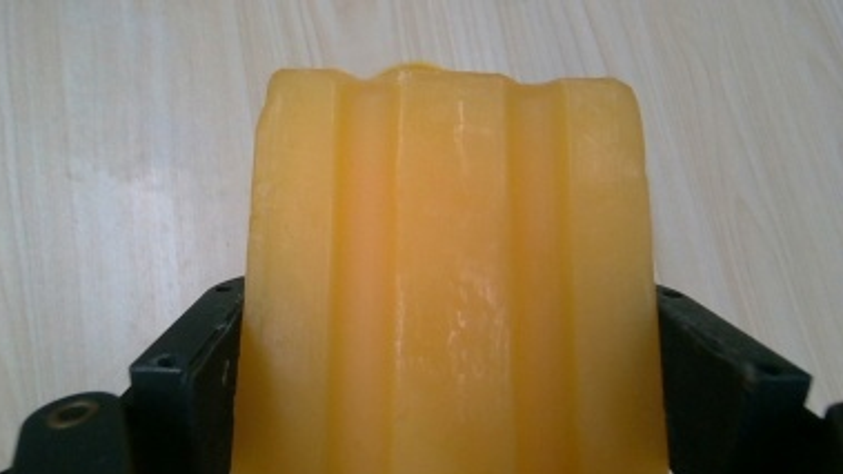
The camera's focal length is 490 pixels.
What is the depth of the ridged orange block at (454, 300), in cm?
7.9
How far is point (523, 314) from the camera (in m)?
0.077
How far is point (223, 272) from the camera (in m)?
0.215
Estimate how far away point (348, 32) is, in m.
0.241
